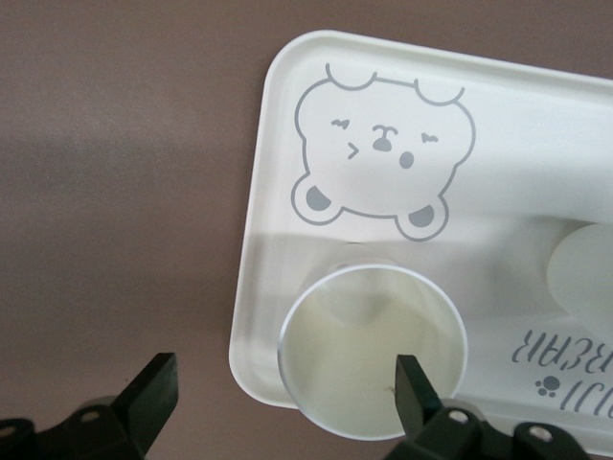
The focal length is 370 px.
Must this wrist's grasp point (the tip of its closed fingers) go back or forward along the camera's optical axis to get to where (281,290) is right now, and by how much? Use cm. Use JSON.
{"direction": "forward", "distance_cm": 6.9}

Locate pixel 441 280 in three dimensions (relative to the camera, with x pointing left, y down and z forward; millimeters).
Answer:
(-83, 29, 233)

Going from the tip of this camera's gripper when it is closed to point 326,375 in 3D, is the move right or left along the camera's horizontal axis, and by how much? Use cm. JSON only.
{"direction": "right", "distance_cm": 1.9}

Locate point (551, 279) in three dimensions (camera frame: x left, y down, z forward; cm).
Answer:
(-14.9, 2.8, 22.7)

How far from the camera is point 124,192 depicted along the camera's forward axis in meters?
0.22

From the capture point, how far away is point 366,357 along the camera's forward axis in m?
0.21

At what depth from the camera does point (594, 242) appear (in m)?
0.20

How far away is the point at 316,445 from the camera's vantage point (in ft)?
0.84

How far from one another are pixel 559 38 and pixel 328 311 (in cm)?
20.5

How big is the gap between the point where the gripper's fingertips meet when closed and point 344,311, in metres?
0.08

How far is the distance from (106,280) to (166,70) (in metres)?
0.13

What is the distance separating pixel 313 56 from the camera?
207 millimetres

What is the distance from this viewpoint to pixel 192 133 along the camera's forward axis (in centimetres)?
21.6

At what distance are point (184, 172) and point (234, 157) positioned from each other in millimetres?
31

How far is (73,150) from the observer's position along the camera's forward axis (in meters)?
0.22

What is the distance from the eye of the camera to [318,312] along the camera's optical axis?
0.23 metres

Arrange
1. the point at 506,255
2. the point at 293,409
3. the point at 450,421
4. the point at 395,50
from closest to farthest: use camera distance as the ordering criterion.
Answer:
the point at 450,421
the point at 395,50
the point at 506,255
the point at 293,409

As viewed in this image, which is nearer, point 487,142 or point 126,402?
point 126,402

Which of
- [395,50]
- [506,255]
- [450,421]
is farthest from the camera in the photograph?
[506,255]

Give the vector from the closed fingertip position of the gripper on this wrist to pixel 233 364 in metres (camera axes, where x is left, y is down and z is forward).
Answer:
(0.039, 0.021, 0.073)

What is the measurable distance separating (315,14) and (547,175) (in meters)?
0.16

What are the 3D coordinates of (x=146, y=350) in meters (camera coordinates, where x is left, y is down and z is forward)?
(0.107, 0.076, 0.242)

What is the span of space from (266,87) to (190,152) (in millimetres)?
59

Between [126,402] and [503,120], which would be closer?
[126,402]

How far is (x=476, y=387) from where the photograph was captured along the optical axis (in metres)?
0.25

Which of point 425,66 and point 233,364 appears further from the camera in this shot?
point 233,364

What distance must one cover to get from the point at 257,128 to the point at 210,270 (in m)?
0.09
